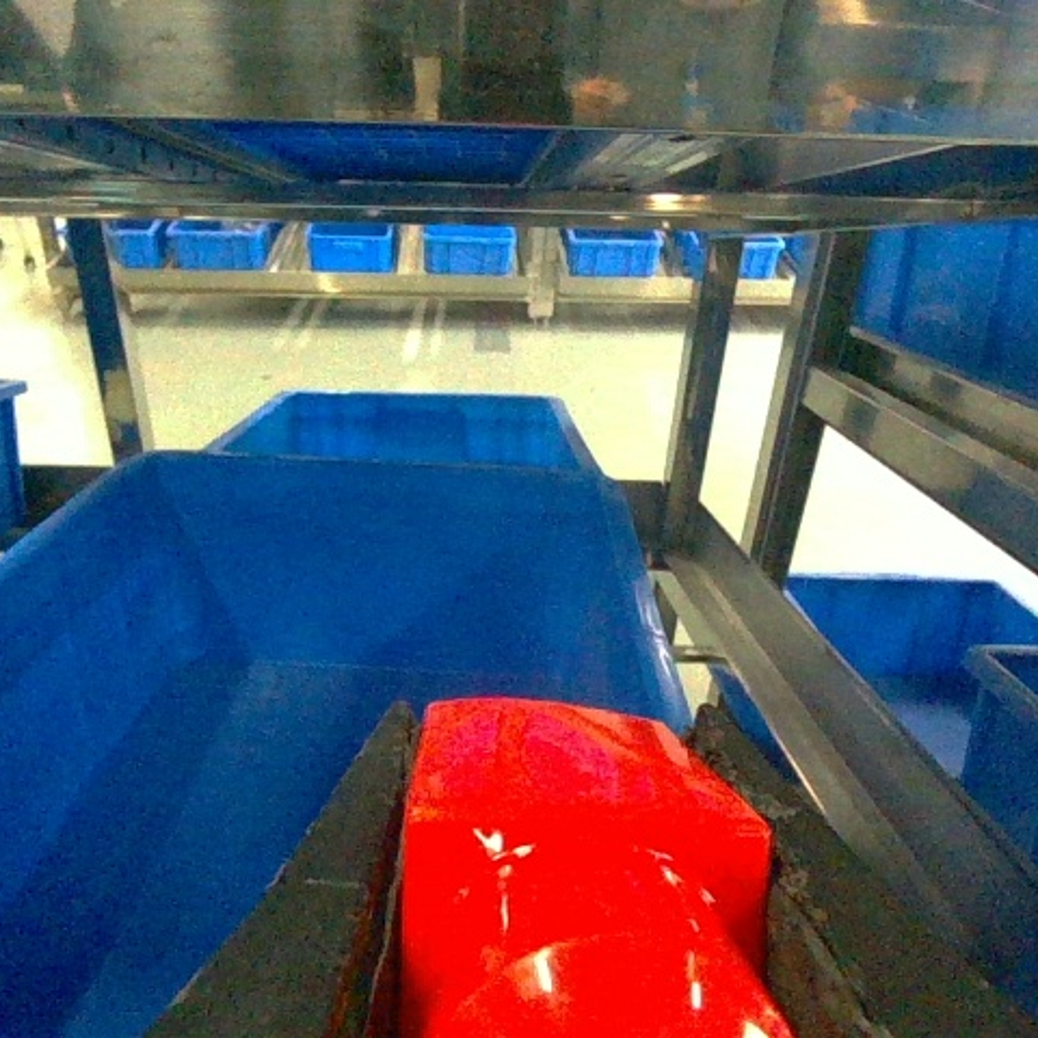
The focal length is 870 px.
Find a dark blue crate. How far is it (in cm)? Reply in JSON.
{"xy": [91, 736], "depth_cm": 51.1}
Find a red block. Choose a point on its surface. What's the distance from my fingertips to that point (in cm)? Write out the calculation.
Where the fingertips would meet: pixel (544, 739), depth ≈ 10.1 cm
Red block: pixel (582, 874), depth ≈ 7.1 cm
Forward = object depth - fingertip depth = 7.1 - 10.1 = -3.0 cm
Right of the fingertips ≈ 0.0 cm
Down from the fingertips ≈ 0.4 cm
Total distance = sqrt(forward^2 + right^2 + down^2) = sqrt((-3.0)^2 + 0.0^2 + 0.4^2) = 3.0 cm
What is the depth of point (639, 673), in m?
0.383
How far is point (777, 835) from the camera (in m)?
0.076
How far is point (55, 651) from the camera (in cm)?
46.7
